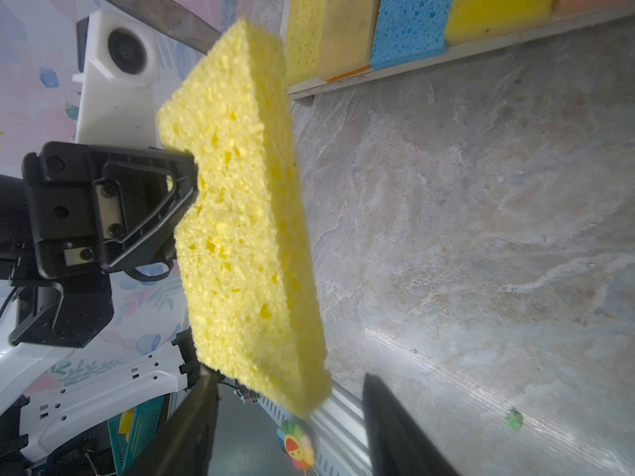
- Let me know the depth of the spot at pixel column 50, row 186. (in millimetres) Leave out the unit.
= 127
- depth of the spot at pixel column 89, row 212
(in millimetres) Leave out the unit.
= 140
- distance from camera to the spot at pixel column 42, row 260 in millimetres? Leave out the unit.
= 126
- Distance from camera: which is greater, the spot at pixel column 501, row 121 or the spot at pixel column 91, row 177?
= spot at pixel column 501, row 121
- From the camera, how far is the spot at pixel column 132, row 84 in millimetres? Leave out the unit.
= 154
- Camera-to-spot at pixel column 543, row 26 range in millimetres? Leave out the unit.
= 223
